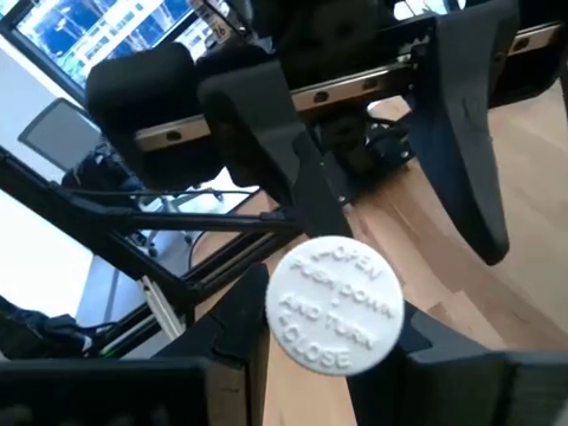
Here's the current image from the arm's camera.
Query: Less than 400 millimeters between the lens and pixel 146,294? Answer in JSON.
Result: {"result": false}
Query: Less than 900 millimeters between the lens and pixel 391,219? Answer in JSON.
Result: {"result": true}
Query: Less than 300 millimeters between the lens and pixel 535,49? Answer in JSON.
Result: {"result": true}
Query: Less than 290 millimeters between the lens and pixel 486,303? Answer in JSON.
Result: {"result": false}
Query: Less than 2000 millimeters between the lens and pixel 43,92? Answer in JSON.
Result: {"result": false}
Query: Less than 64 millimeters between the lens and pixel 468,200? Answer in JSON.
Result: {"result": false}
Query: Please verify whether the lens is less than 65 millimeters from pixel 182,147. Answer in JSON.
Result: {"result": false}
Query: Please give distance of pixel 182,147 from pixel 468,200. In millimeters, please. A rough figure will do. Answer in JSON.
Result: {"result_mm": 108}
